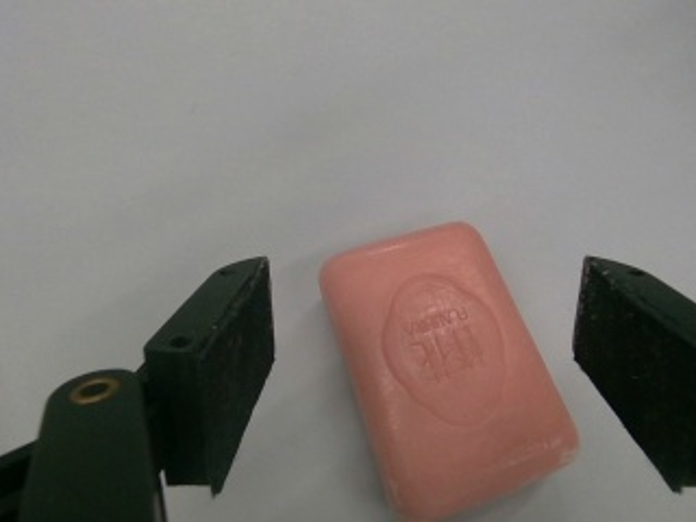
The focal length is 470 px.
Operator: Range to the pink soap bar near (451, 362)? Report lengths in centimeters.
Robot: Approximately 12.6 centimeters.
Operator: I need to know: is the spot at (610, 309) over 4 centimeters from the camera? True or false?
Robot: True.
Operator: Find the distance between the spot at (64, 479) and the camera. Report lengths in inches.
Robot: Approximately 2.1 inches.
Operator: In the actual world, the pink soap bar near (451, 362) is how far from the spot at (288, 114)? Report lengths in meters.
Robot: Approximately 0.128 meters.
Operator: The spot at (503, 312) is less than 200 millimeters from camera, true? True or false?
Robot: True.
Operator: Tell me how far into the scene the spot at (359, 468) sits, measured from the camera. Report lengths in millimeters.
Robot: Approximately 140 millimeters.
